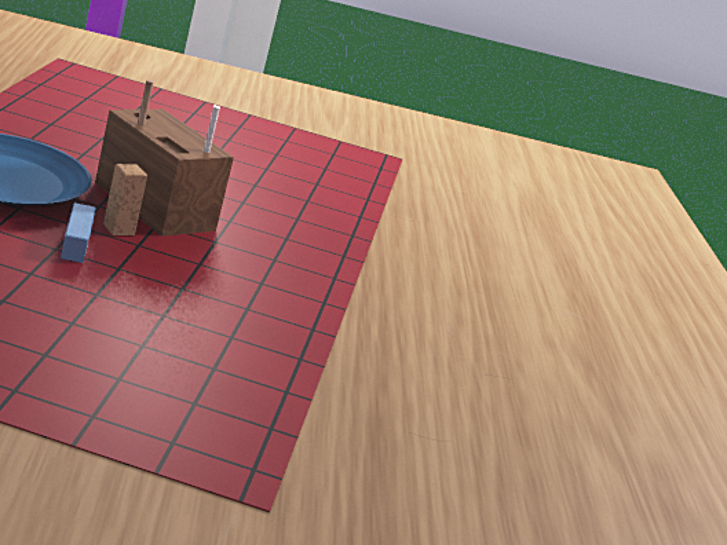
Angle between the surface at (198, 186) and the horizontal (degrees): 90
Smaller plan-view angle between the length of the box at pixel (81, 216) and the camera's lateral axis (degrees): 84
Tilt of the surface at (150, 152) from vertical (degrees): 0
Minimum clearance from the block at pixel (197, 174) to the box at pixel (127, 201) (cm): 2
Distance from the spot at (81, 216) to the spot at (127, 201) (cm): 4
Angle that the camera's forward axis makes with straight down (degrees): 67
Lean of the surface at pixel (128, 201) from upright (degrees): 0
